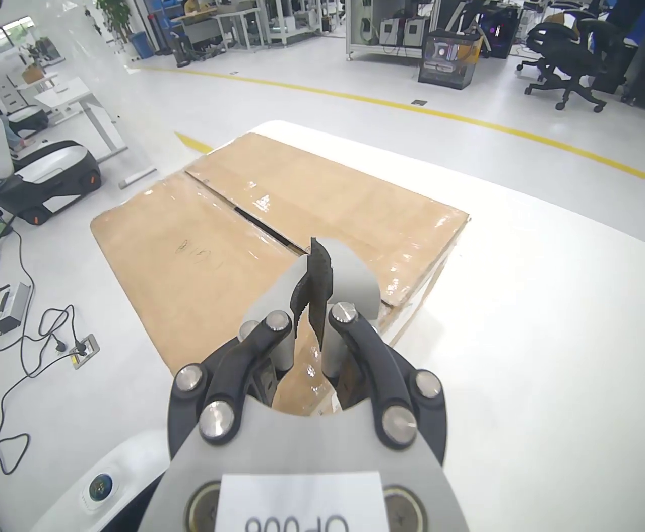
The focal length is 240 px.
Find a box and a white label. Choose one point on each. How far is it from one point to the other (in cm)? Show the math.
Box: pixel (238, 216), depth ≈ 23.5 cm
White label: pixel (348, 501), depth ≈ 4.6 cm
Gap in the image plane ≈ 12.0 cm
Depth gap = 23.5 - 4.6 = 18.9 cm
Straight-line distance = √(gap in the image plane² + depth gap²) = √(12.0² + 18.9²) = 22.4 cm
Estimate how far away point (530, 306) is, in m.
0.304
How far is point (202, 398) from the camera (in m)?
0.067
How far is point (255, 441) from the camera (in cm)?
5.5
